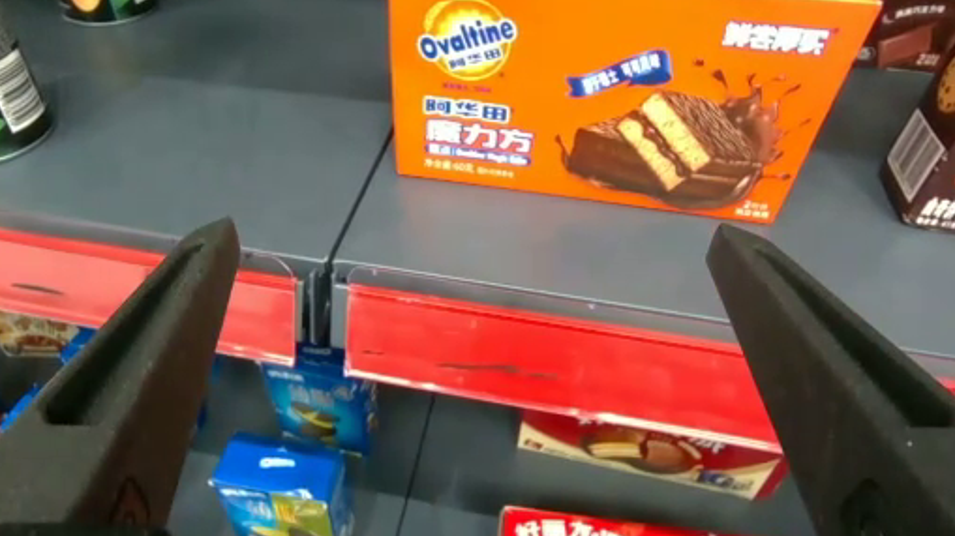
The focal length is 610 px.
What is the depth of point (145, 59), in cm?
39.3
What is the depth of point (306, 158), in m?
0.31
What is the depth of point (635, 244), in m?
0.26
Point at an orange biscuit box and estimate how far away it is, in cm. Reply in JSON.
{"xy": [625, 62], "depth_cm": 23.7}
